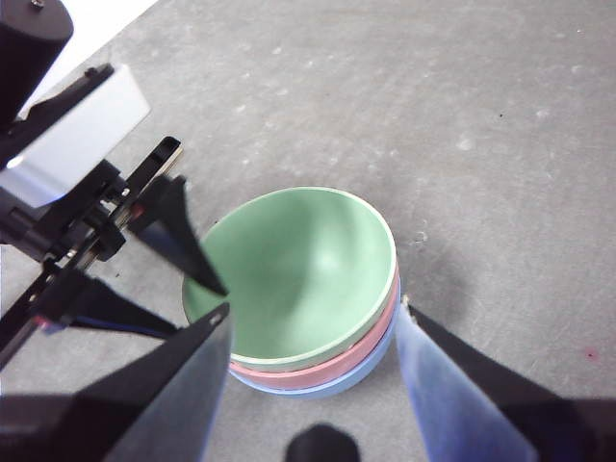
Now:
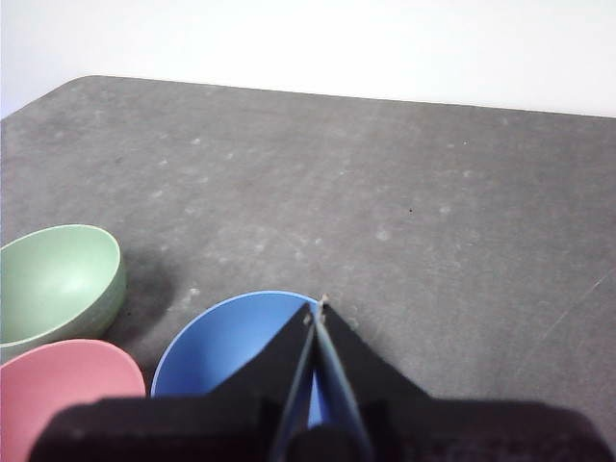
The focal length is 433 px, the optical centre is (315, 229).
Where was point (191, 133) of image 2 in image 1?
[272, 42]
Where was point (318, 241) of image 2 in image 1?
[393, 152]
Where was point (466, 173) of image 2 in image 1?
[574, 68]
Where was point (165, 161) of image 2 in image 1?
[247, 74]
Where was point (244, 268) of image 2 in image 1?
[318, 180]
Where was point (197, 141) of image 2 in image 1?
[279, 50]
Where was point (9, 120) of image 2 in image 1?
[112, 42]
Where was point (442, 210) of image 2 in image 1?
[538, 113]
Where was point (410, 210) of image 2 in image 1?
[500, 115]
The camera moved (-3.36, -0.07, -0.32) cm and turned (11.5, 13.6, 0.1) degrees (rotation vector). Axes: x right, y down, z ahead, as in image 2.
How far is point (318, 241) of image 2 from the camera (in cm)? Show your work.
Match in image 1: (393, 152)
Lens distortion: small
With the camera's turn undone = (393, 152) rotated by (-11.5, -13.6, -0.1) degrees = (289, 241)
Shift in x = 289 − 318 = -29 px
Pixels from centre = 289 − 315 = -26 px
Depth = (focal length × move right − pixels from centre × move ahead) ÷ shift = (433 × (-3.36) − (-26) × (-0.32)) ÷ (-29) = (-1454.88 − 8.32) ÷ (-29) = -1463.2 ÷ (-29) = 50.5 cm
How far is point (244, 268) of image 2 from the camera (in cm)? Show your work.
Match in image 1: (318, 180)
Lens distortion: small
With the camera's turn undone = (318, 180) rotated by (-11.5, -13.6, -0.1) degrees = (213, 268)
Shift in x = 213 − 244 = -31 px
Pixels from centre = 213 − 315 = -102 px
Depth = (focal length × move right − pixels from centre × move ahead) ÷ shift = (433 × (-3.36) − (-102) × (-0.32)) ÷ (-31) = (-1454.88 − 32.64) ÷ (-31) = -1487.52 ÷ (-31) = 48.0 cm
